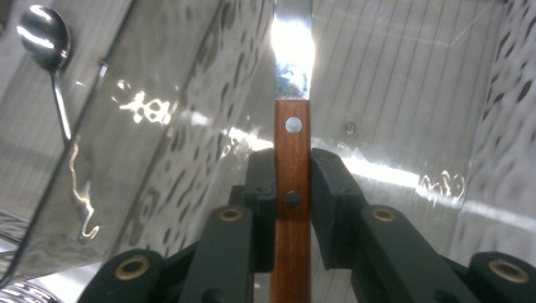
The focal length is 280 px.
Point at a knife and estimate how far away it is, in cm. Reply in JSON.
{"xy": [292, 44], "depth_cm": 10.4}
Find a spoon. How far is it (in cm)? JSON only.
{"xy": [42, 28], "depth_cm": 20.3}
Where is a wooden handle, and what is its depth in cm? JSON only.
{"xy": [291, 274], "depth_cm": 9.1}
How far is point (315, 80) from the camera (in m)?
0.189
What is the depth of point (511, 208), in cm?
12.1
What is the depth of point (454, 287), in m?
0.047
